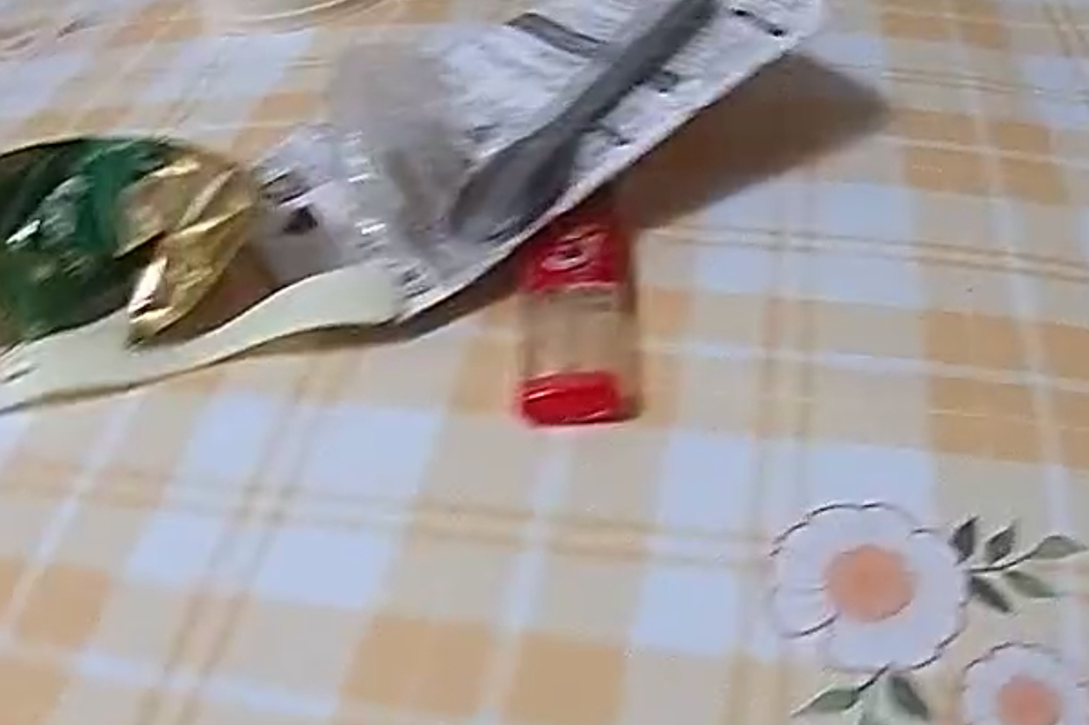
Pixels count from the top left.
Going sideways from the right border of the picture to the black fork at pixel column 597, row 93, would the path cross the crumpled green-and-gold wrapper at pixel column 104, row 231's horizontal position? No.
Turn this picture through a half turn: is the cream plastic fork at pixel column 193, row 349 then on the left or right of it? Right.
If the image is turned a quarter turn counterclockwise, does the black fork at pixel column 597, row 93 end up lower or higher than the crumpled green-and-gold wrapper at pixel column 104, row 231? Higher.
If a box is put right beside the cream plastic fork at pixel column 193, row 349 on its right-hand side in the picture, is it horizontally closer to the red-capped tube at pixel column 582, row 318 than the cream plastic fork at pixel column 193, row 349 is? Yes.
